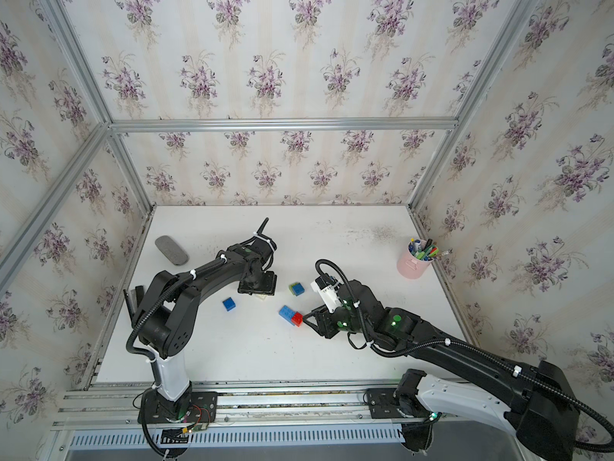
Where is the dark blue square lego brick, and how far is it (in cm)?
(298, 288), 93.1 cm
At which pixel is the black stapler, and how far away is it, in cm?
(134, 297), 91.4 cm
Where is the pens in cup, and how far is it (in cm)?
(420, 248), 96.4 cm
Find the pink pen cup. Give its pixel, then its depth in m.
(409, 267), 0.947 m
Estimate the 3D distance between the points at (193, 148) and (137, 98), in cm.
23.6
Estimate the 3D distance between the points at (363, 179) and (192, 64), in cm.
75.9
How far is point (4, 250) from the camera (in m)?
0.594
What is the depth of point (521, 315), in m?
0.764
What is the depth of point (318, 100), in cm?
94.0
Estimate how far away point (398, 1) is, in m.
0.750
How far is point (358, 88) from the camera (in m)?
0.908
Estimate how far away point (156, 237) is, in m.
1.093
